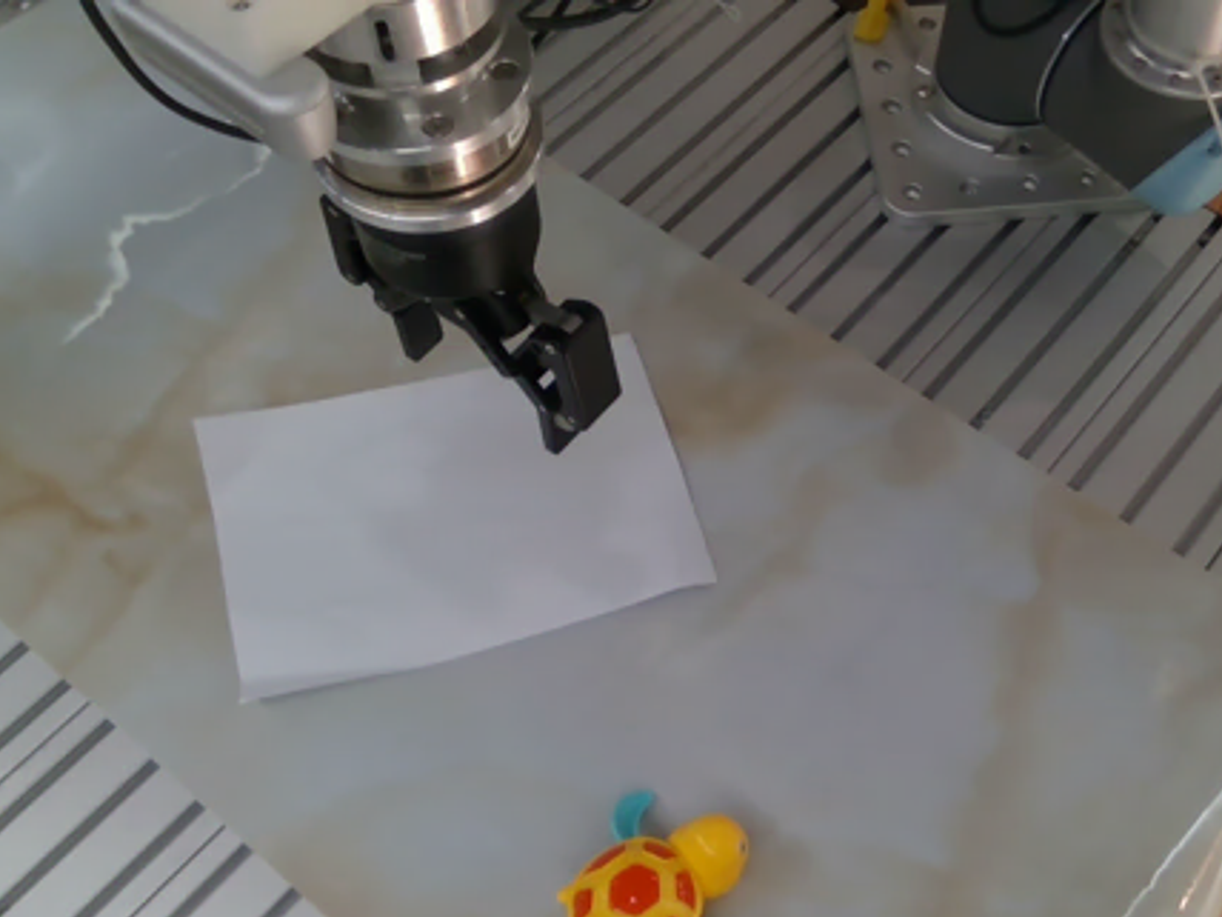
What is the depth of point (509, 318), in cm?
55.3
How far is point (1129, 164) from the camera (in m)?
0.895
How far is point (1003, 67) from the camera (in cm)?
93.8
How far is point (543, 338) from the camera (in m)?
0.540
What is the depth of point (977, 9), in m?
0.926
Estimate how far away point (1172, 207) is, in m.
0.893
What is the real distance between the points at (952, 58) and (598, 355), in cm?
54.2
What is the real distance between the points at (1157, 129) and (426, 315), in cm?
50.0
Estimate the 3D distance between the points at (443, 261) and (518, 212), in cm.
3.5
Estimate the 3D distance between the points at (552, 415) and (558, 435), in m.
0.028
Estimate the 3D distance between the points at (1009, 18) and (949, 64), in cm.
8.0
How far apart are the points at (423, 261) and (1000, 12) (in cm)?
56.1
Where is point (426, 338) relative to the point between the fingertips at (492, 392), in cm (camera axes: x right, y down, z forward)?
-3.4, -2.8, 0.7
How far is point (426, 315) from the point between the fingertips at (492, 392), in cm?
4.9
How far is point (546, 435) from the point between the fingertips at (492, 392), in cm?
5.0
